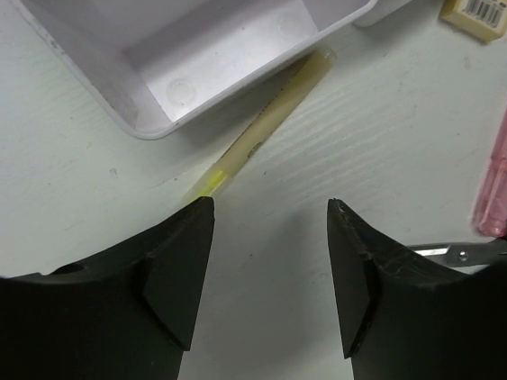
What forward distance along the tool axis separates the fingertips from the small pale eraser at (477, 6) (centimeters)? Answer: 9.6
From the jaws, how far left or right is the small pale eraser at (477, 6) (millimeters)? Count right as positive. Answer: 105
